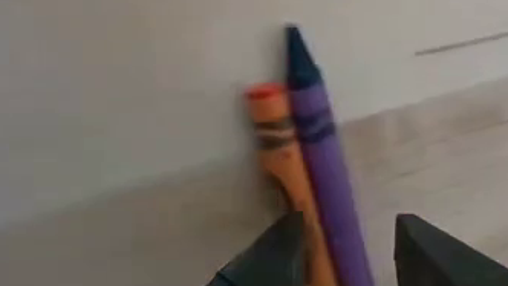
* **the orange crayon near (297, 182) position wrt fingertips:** Left: 0.012 m, up: 0.010 m, forward: 0.006 m
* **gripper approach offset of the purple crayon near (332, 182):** 0.008 m
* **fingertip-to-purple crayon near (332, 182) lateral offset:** Left: 0.004 m
